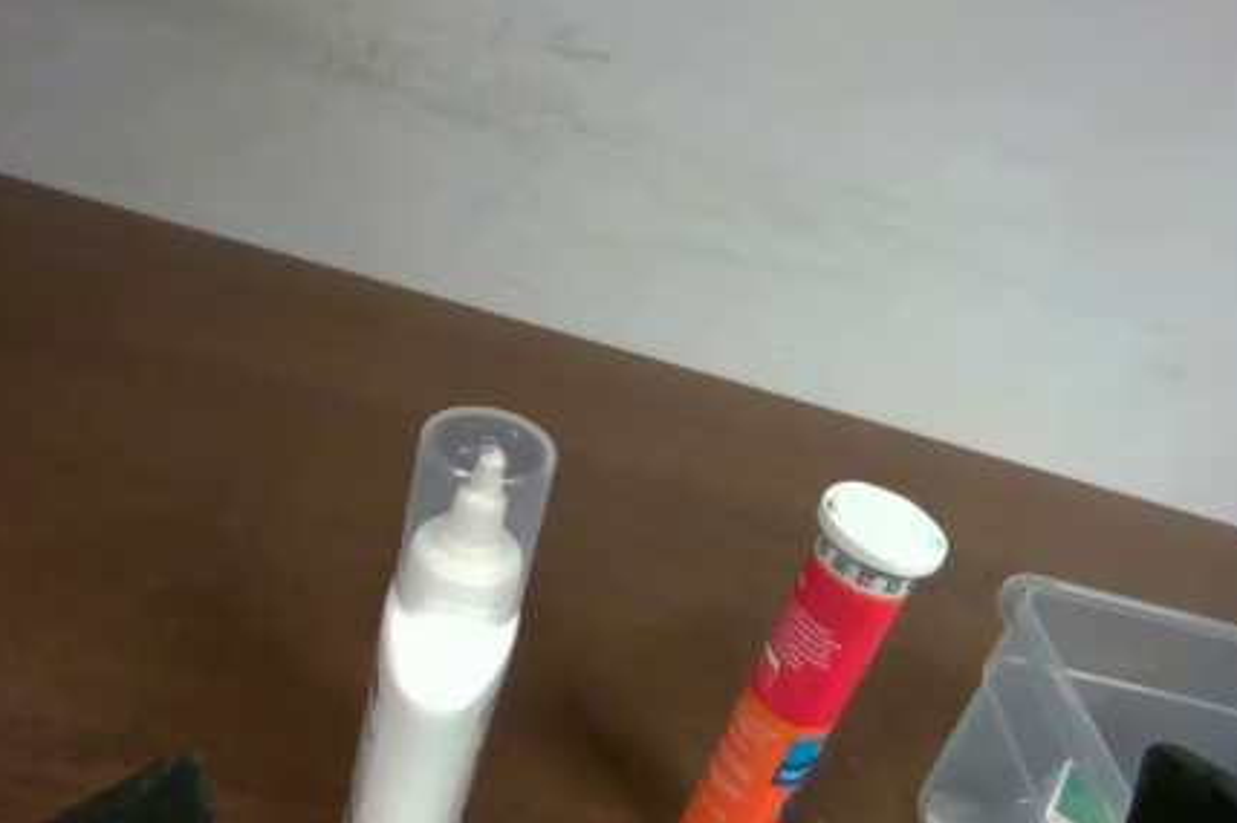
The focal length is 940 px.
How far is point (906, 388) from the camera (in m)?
0.650
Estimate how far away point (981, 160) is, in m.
0.576
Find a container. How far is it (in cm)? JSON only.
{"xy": [1119, 674], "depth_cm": 32.7}
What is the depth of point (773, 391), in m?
0.647
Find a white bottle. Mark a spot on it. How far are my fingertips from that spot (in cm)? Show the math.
Where the fingertips would meet: at (672, 801), depth ≈ 9.5 cm
White bottle: at (489, 454), depth ≈ 20.2 cm
Forward = object depth − fingertip depth = 20.2 − 9.5 = 10.7 cm
Right of the fingertips ≈ -4.0 cm
Down from the fingertips ≈ -3.7 cm
Distance = √(forward² + right² + down²) = √(10.7² + (-4.0)² + (-3.7)²) = 12.0 cm
